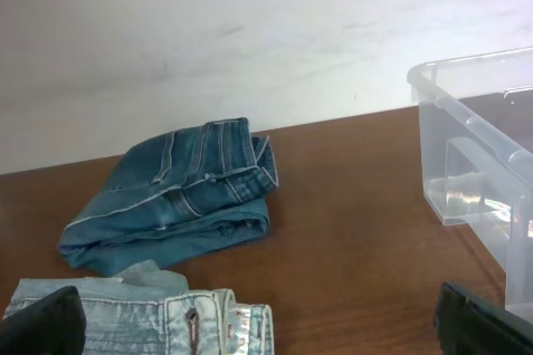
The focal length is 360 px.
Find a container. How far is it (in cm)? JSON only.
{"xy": [519, 106], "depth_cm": 36.4}
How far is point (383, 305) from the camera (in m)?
0.288
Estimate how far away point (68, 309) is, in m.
0.088
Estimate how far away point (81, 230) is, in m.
0.368
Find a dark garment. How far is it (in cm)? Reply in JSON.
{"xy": [178, 207], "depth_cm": 36.6}
